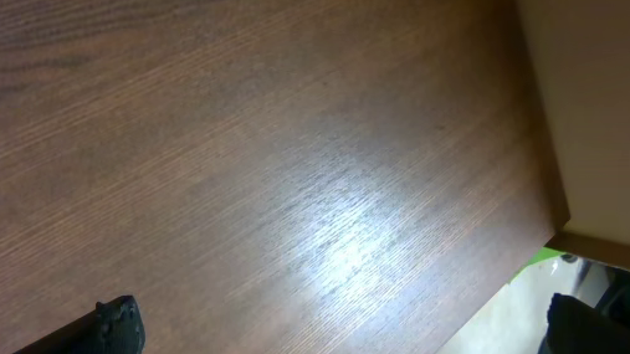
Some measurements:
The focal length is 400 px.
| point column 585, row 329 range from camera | 7.8 cm |
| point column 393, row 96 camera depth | 34.9 cm |
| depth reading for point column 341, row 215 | 34.2 cm |
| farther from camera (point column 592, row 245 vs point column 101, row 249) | Point column 592, row 245 |
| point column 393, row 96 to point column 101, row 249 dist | 25.1 cm |
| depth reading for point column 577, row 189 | 45.7 cm |
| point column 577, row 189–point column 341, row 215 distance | 30.9 cm |
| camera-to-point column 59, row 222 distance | 25.3 cm |
